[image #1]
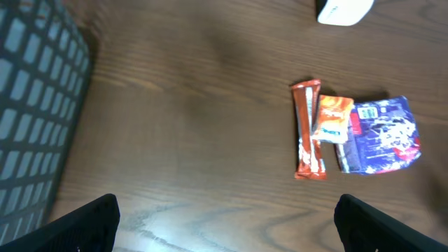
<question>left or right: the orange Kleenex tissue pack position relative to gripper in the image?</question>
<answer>right</answer>
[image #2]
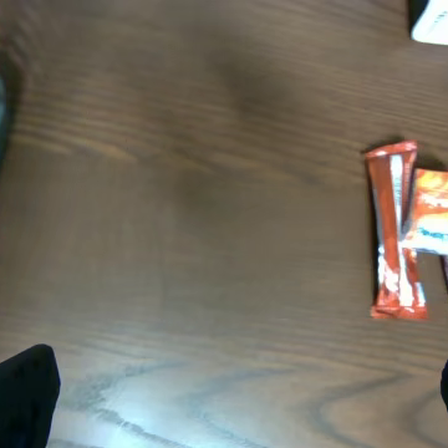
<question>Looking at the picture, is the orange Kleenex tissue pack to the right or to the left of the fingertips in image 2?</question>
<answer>right</answer>
